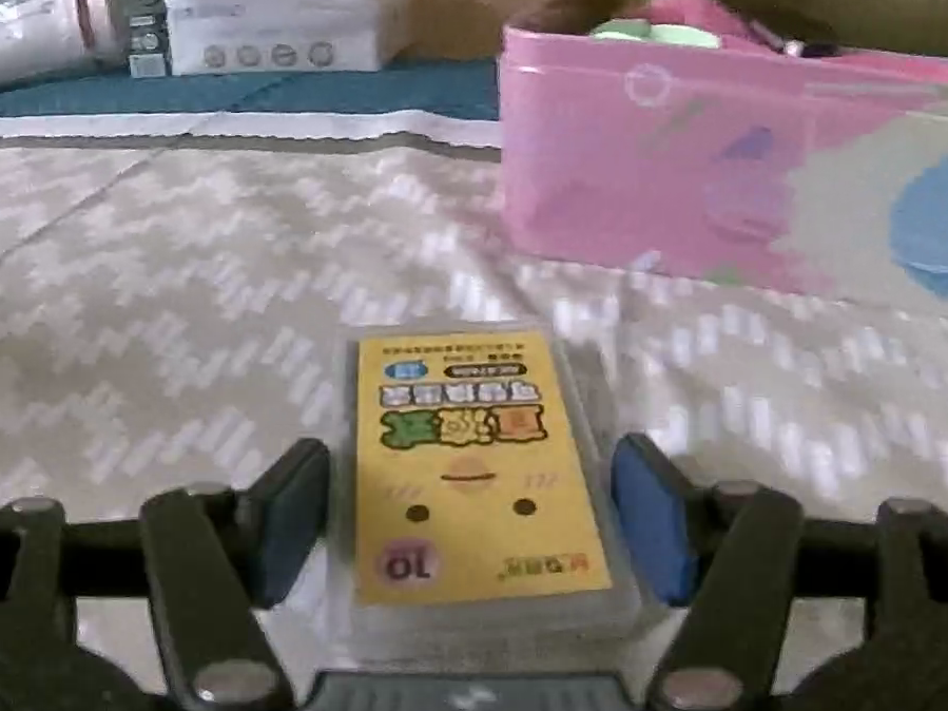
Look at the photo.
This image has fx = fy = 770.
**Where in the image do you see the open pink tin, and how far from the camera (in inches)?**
<906, 217>, 7.2 in

